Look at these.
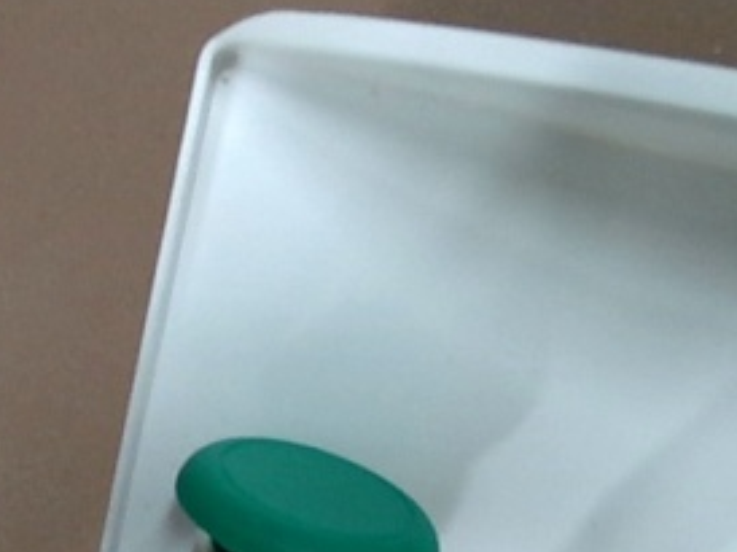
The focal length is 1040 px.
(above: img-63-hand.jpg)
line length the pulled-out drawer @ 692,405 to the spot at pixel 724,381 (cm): 0.7
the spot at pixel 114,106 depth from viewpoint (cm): 23.5
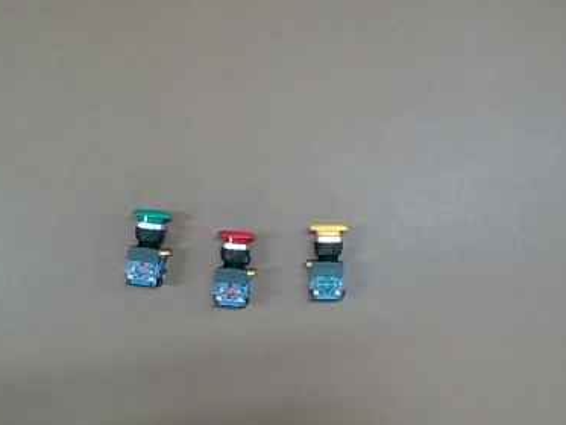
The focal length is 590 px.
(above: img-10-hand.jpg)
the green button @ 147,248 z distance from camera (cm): 62.1
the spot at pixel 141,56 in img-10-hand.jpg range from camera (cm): 65.9
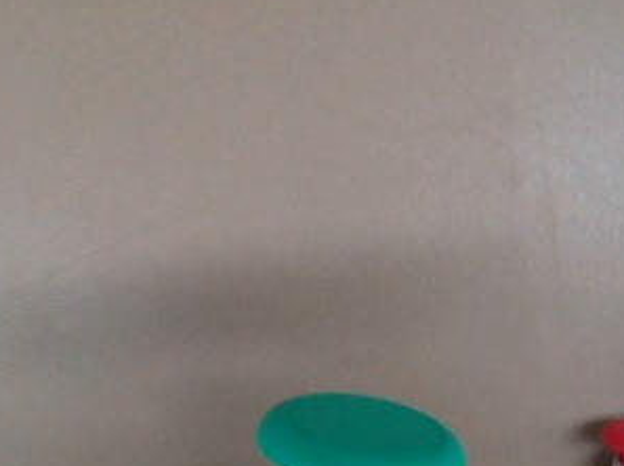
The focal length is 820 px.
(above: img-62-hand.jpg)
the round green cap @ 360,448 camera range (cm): 14.6
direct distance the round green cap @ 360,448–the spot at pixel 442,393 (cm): 13.4
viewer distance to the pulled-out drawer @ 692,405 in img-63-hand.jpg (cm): 19.7
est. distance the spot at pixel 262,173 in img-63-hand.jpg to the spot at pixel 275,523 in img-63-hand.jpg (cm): 6.7
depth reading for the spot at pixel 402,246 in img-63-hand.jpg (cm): 19.2
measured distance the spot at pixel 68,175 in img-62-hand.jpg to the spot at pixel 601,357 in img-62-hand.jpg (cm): 19.6
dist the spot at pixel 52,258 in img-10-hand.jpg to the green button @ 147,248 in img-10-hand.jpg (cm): 11.4
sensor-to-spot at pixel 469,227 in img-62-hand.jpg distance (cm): 27.2
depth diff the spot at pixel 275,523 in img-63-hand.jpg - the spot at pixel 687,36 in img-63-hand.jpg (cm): -9.2
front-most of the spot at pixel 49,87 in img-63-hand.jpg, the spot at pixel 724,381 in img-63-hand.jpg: spot at pixel 724,381 in img-63-hand.jpg
